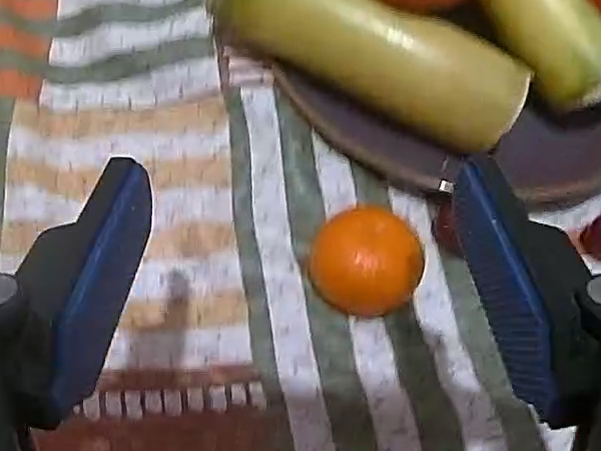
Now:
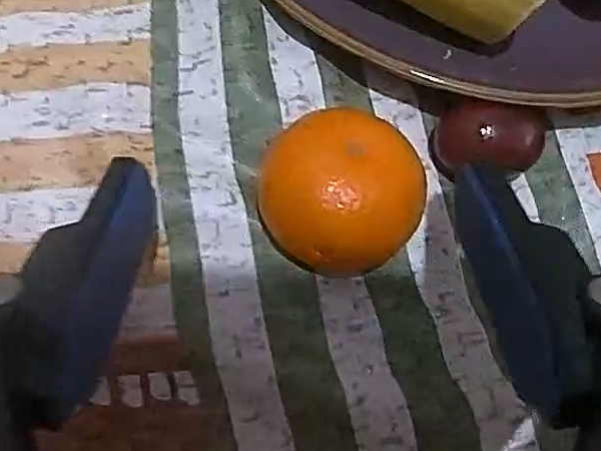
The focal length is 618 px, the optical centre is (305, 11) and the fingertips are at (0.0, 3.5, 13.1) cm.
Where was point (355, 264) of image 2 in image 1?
[375, 309]
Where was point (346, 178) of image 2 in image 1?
[367, 251]
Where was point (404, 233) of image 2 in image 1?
[407, 287]
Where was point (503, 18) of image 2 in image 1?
[483, 138]
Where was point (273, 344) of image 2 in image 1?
[319, 365]
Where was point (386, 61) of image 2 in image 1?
[400, 170]
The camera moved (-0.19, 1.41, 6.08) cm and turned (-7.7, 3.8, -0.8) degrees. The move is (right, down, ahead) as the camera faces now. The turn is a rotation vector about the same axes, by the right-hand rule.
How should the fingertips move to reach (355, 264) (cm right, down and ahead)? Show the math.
Same point in image 1: (375, 309)
Lens distortion: too large to triangulate
Estimated depth ≈ 11.3 cm
Right of the camera ≈ 1.0 cm
Down from the camera ≈ 4.9 cm
From the fingertips = (right, down, depth) - fingertips = (1.0, 4.9, 11.3) - (0.0, 3.5, 13.1) = (1.0, 1.4, -1.8) cm
Between the fingers? yes
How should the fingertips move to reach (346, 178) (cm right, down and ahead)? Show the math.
Same point in image 1: (367, 251)
Lens distortion: too large to triangulate
Estimated depth ≈ 11.3 cm
Right of the camera = (x - centre x) * depth / focal length = (346 - 305) * 11.3 / 618 = 0.7 cm
Down from the camera = (y - centre y) * depth / focal length = (178 - 11) * 11.3 / 618 = 3.1 cm
From the fingertips = (right, down, depth) - fingertips = (0.7, 3.1, 11.3) - (0.0, 3.5, 13.1) = (0.7, -0.4, -1.8) cm
Between the fingers? yes
